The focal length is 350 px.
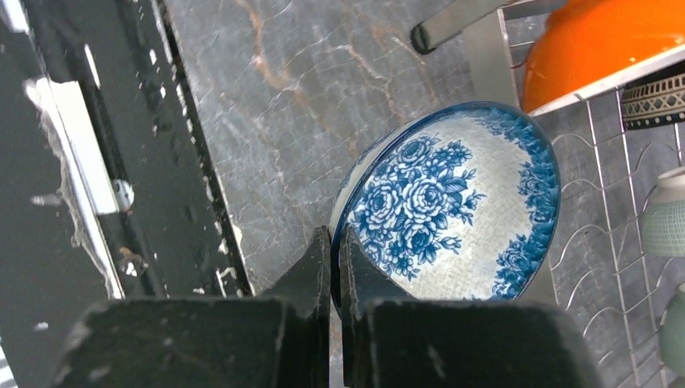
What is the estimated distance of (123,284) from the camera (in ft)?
0.62

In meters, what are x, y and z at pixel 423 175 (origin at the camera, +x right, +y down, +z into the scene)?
(0.042, -0.010, 0.176)

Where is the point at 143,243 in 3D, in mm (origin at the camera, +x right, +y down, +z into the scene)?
(-110, 27, 193)

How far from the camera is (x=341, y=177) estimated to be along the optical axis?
243 millimetres

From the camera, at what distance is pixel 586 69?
19.2 centimetres

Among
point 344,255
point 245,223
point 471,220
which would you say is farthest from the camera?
point 245,223

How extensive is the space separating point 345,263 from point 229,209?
5.18 inches

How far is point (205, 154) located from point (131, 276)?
0.08 meters

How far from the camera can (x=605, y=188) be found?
14.45 inches

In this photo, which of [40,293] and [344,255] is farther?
[40,293]

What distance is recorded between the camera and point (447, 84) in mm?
279

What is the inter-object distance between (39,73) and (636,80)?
40.4 centimetres

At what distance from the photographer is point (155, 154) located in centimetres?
19.6

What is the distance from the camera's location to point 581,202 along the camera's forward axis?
0.35 metres

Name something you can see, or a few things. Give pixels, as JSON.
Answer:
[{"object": "rim pinched", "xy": [335, 251]}]

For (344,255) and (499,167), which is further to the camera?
(499,167)

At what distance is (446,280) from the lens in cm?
19.1

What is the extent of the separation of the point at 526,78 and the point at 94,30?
0.857 feet
